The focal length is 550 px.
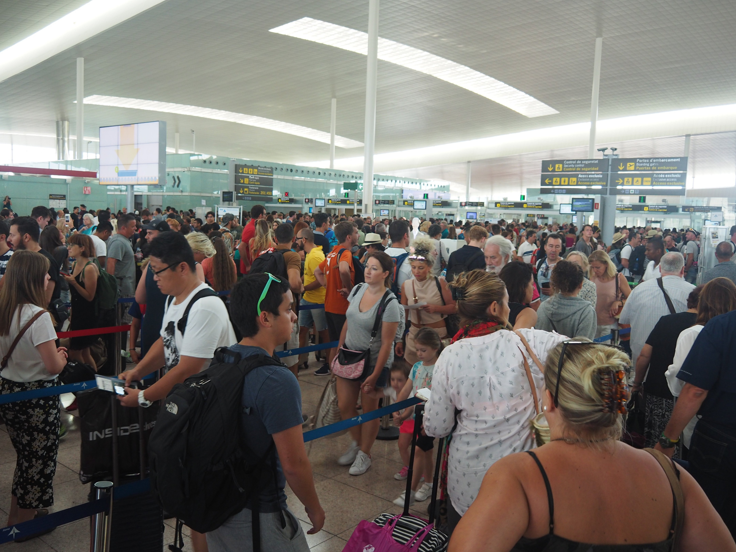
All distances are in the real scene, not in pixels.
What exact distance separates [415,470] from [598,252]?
3.10 metres

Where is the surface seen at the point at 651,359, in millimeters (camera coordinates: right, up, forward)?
(1890, -557, 3684)

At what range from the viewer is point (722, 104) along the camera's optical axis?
30290mm

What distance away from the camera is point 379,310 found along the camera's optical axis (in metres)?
3.95

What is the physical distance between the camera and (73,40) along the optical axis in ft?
75.2

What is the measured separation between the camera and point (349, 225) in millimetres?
5742

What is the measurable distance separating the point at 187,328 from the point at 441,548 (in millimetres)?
1440

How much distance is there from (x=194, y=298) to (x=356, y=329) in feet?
5.40

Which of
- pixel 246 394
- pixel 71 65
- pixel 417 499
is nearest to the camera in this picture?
pixel 246 394

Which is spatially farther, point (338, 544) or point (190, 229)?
point (190, 229)

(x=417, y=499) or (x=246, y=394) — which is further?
(x=417, y=499)

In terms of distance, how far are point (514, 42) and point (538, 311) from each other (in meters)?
21.4

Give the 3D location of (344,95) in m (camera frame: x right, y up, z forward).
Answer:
(-1.38, 10.59, 32.12)

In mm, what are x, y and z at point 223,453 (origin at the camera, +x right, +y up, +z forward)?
(-458, -562, 1718)

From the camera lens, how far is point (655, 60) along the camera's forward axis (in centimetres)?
2346

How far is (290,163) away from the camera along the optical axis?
57129 mm

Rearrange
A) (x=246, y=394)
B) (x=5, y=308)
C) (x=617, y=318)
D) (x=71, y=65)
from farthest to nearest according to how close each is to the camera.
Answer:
1. (x=71, y=65)
2. (x=617, y=318)
3. (x=5, y=308)
4. (x=246, y=394)

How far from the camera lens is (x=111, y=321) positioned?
557 cm

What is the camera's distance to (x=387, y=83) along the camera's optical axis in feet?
94.0

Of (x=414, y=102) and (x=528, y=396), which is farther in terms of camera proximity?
(x=414, y=102)

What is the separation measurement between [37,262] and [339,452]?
2697mm

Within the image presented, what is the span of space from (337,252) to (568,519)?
4.25m

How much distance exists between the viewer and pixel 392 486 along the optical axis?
400 centimetres
